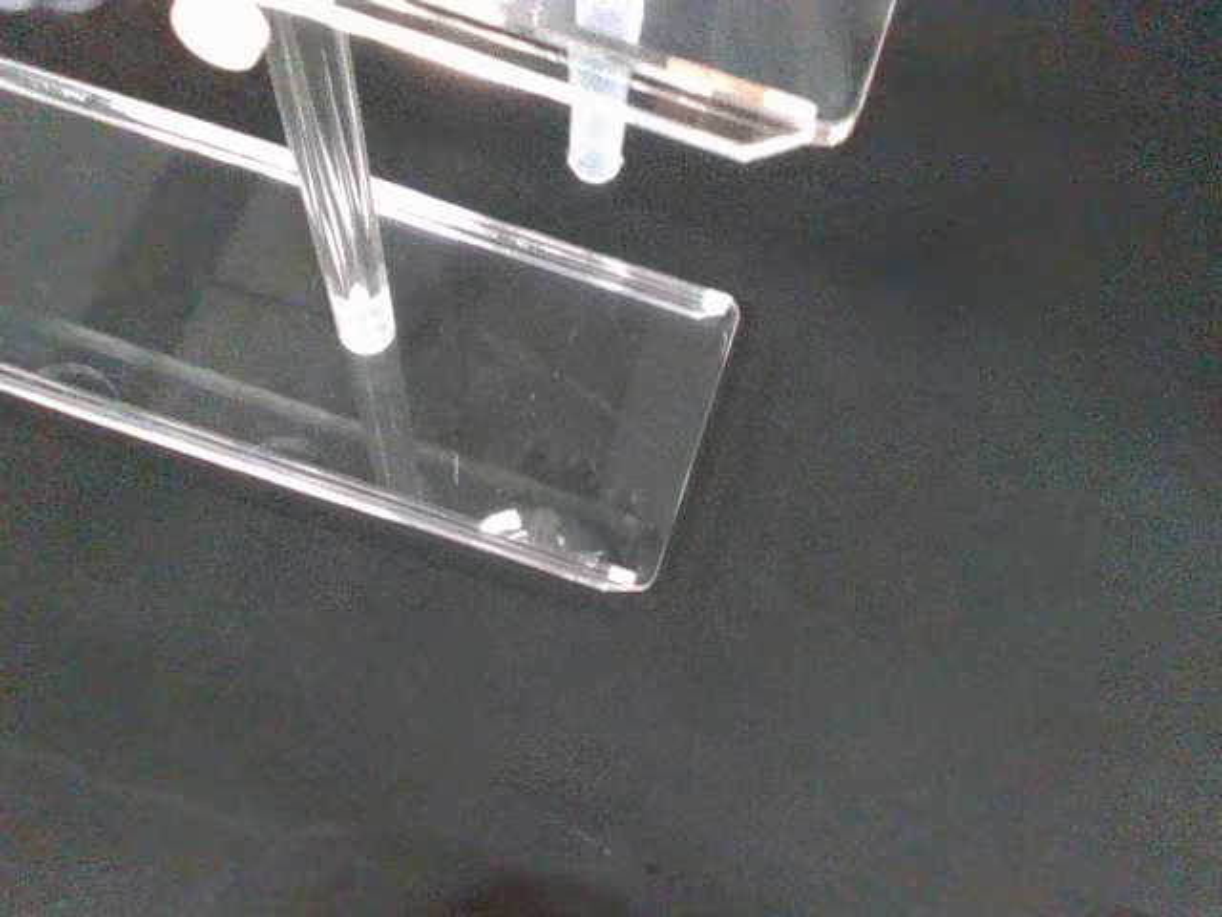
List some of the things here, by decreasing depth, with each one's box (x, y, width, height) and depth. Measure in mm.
- clear plastic tube: [267, 11, 128, 344]; 220 mm
- clear plastic tube: [567, 0, 78, 183]; 155 mm

